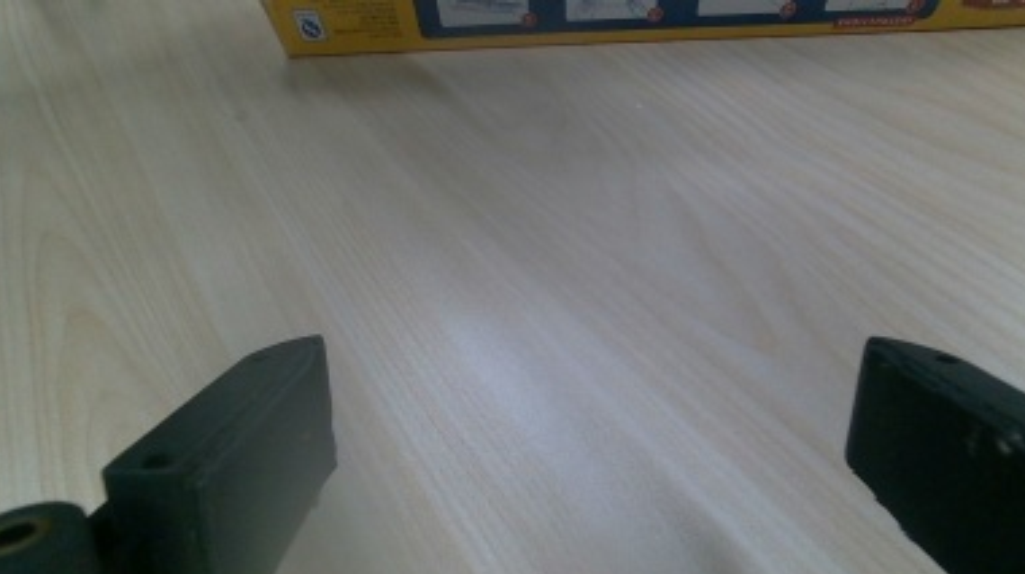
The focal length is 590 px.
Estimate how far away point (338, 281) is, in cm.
18.7
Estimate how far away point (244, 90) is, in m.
0.24
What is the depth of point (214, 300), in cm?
18.4
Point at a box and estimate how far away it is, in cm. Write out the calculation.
Position in the image: (333, 28)
Endpoints: (276, 28), (961, 28)
Apparent size = 961 - 276 = 685 px
Real size ≈ 28.6 cm
Distance from the camera = focal length · real size / apparent size = 590 · 28.6 / 685 = 24.6 cm
